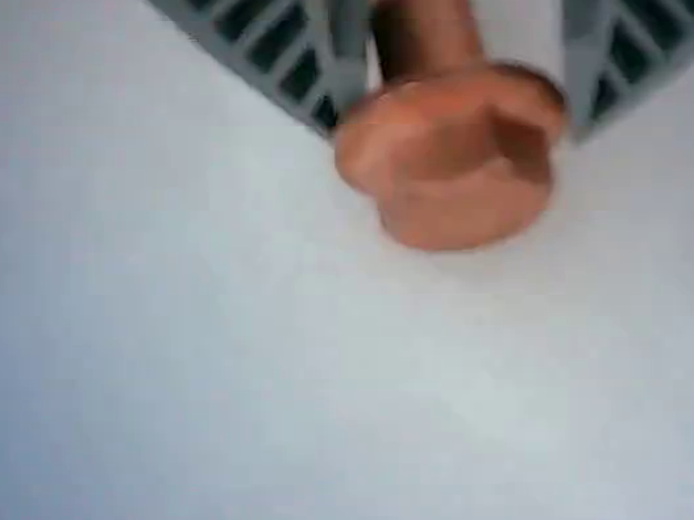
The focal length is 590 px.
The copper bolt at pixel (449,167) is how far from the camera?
approx. 3.1 in
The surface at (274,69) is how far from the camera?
approx. 3.1 in
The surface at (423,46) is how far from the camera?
approx. 3.2 in
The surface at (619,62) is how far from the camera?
approx. 3.1 in
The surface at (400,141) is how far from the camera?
approx. 3.2 in
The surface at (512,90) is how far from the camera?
approx. 3.0 in
